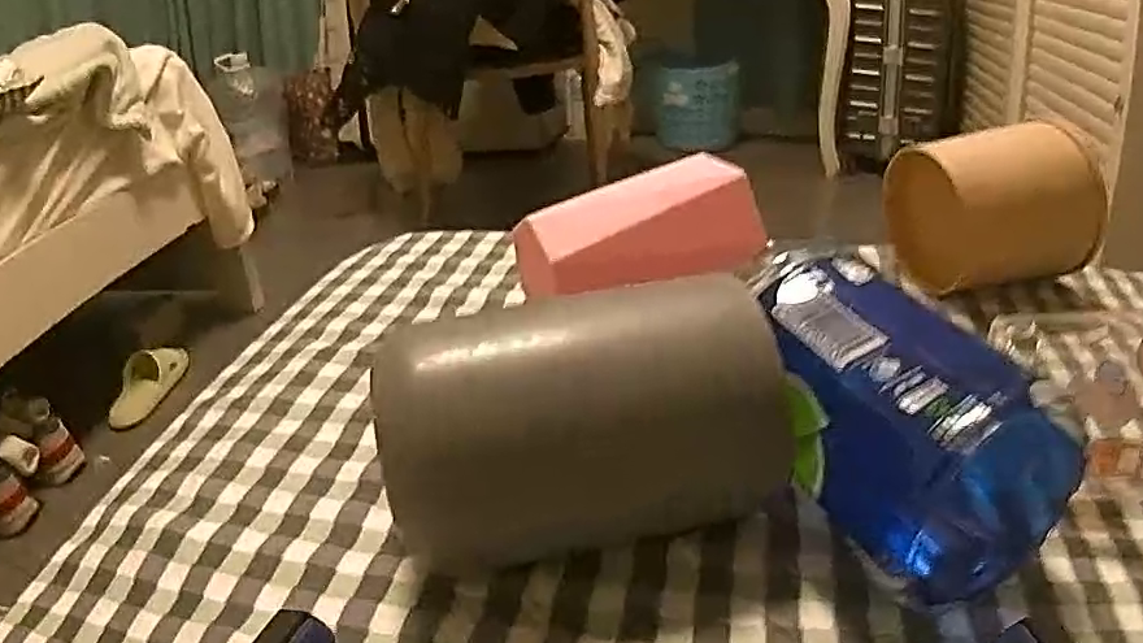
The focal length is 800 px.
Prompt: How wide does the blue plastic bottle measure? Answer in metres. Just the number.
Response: 0.06

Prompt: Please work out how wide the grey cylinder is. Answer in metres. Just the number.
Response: 0.07

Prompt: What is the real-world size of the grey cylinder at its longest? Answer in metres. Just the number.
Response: 0.10

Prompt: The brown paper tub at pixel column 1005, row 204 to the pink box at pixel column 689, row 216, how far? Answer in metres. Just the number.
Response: 0.15

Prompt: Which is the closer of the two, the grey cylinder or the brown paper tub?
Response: grey cylinder

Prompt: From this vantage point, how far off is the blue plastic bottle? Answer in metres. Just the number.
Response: 0.17

